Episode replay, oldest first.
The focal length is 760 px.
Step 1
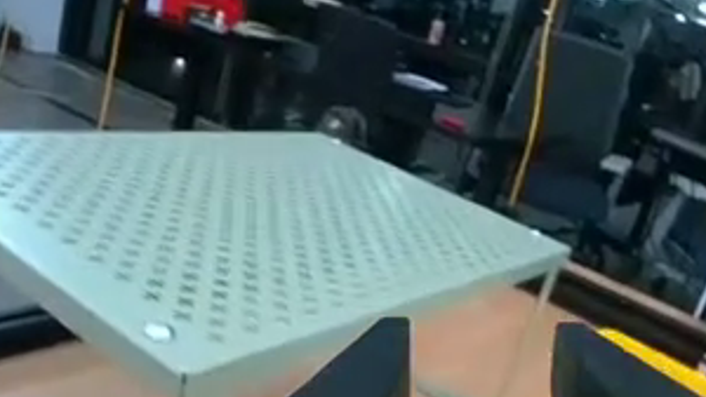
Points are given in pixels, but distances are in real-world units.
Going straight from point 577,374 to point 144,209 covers 24.0 centimeters.
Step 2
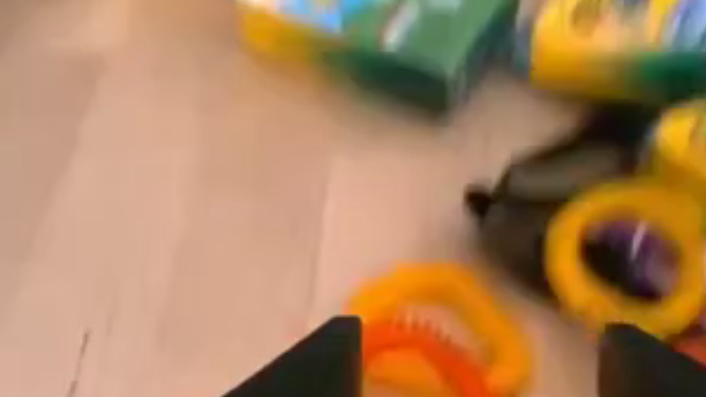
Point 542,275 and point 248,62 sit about 19.5 centimeters from each other.
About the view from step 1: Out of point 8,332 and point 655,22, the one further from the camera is point 655,22.
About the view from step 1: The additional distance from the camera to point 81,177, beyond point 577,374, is 23.2 centimeters.
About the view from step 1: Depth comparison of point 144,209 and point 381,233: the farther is point 381,233.
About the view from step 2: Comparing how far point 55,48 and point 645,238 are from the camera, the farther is point 55,48.
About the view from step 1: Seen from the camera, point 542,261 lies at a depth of 37.7 centimeters.
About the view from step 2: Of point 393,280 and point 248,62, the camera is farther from point 248,62.
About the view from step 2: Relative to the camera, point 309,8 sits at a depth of 38.2 centimeters.
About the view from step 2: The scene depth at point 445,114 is 36.9 centimeters.
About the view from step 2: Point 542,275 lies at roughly 29.5 centimeters from the camera.
